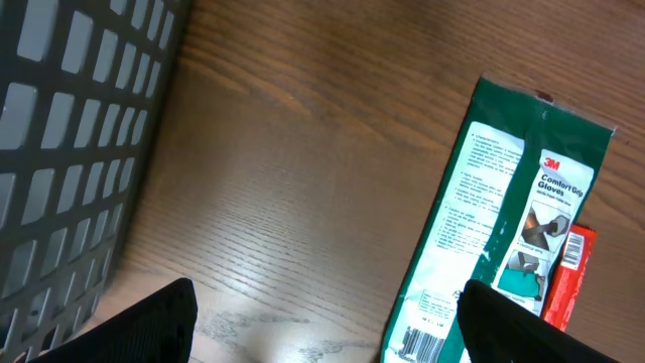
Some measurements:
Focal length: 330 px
**Question:** Where, right or left, would the green pack be in a left-right mirrored copy of the picture?
**Answer:** left

**Question:** From the camera's view, which side of the gripper, left or right, is the same side the green pack is on?
**Answer:** right

